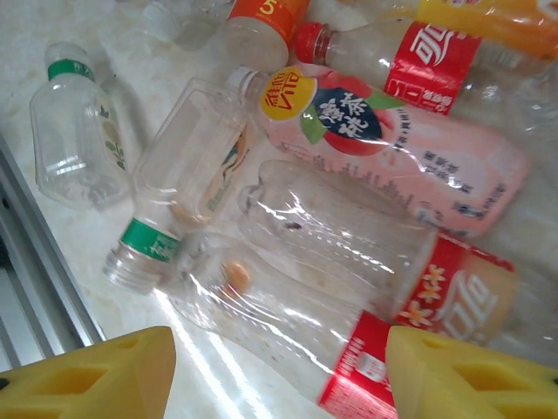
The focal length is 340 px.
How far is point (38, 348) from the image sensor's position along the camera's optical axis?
0.286 meters

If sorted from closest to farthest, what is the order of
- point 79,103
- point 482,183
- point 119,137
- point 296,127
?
point 482,183 → point 296,127 → point 79,103 → point 119,137

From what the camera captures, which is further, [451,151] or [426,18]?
[426,18]

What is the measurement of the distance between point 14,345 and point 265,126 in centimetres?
28.4

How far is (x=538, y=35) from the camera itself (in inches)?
8.55

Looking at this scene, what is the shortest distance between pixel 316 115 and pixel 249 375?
18.6 centimetres

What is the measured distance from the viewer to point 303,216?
23.8 centimetres

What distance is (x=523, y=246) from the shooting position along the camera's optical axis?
0.230 meters

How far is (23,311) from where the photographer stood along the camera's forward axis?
0.299m

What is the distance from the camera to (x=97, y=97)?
29.8 centimetres

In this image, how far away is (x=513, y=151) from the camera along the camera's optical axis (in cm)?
19.2

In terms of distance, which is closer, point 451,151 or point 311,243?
point 451,151

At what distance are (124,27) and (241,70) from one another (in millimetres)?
196

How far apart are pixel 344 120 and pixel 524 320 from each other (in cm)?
17.3

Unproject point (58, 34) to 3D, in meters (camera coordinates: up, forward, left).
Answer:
(0.204, 0.388, 0.252)

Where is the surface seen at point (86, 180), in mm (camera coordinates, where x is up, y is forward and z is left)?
(26, 270, 153)

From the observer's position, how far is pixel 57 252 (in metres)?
0.309
